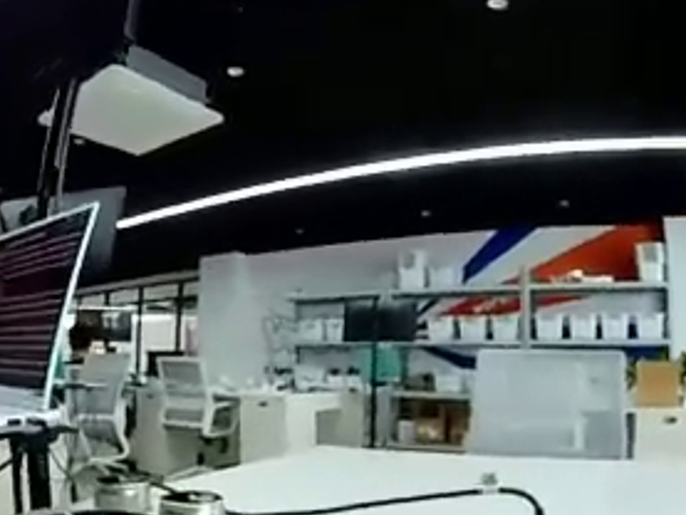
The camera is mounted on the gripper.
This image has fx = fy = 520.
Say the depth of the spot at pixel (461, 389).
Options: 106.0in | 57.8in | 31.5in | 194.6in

194.6in

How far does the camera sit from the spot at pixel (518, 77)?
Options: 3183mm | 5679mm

3183mm

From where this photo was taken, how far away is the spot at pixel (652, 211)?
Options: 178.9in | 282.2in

178.9in

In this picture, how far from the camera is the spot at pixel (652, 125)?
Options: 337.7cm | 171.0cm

337.7cm

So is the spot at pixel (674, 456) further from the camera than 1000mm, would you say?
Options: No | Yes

Yes

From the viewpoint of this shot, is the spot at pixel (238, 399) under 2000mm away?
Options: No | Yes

No

